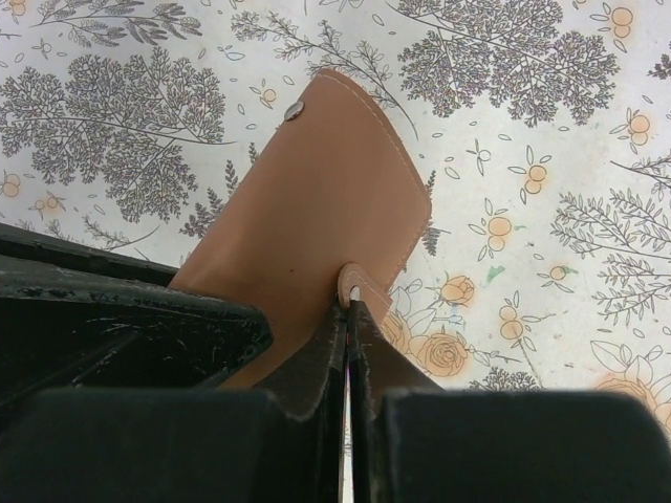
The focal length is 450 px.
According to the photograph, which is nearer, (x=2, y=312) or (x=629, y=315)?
(x=2, y=312)

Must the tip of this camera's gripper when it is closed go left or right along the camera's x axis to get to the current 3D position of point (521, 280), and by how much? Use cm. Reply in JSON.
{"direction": "right", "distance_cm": 10.3}

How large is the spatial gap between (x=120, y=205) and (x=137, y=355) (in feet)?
0.70

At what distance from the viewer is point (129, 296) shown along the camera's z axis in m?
0.10

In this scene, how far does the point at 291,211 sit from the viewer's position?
12.4 cm

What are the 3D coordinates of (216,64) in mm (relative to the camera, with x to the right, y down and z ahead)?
(-72, -113, 276)

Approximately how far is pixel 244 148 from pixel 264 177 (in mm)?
165

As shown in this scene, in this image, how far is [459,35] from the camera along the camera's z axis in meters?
0.26

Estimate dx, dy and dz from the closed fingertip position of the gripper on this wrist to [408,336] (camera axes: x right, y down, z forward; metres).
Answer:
(0.039, 0.031, 0.120)

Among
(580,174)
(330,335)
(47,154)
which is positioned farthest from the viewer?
(47,154)

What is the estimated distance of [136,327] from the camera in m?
0.10

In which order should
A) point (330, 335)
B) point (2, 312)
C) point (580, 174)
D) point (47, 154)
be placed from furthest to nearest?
point (47, 154) → point (580, 174) → point (330, 335) → point (2, 312)

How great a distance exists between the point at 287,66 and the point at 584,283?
0.703ft

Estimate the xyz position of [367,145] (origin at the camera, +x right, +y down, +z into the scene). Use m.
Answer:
(0.009, -0.031, 0.131)

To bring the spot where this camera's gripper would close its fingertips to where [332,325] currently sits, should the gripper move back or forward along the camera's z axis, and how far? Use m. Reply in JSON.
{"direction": "back", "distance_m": 0.030}

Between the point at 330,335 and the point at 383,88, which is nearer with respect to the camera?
the point at 330,335

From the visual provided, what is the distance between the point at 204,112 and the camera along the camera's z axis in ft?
0.92

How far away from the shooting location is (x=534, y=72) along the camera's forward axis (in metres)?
0.25

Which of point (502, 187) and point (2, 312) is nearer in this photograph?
point (2, 312)

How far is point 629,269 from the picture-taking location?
25.0cm

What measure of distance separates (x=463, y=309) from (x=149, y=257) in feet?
0.65

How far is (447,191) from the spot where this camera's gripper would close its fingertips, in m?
0.14

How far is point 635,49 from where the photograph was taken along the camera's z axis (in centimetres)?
24.4

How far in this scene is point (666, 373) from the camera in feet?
0.82

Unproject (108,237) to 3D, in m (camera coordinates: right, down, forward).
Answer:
(-0.144, -0.009, 0.292)

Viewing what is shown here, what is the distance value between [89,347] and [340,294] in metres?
0.07

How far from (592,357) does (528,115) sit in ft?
0.47
